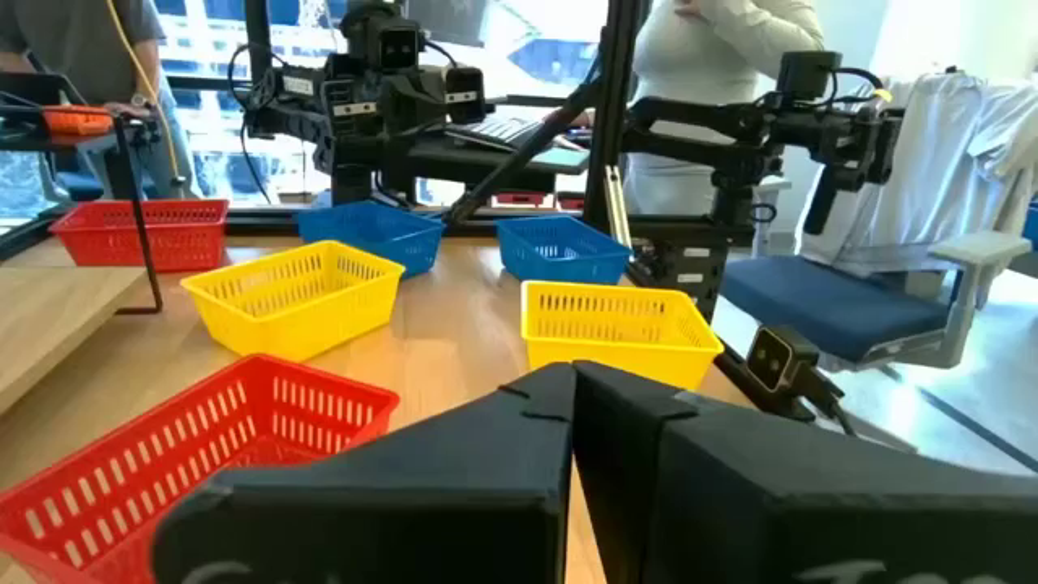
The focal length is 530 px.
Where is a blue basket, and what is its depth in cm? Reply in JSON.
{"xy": [557, 242], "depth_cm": 72.4}
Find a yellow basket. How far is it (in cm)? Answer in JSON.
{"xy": [636, 330], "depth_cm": 50.5}
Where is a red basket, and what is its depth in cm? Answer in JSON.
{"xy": [271, 412], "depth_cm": 33.9}
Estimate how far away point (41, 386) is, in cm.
40.0
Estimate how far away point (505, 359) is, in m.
0.48
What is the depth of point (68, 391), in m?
0.40
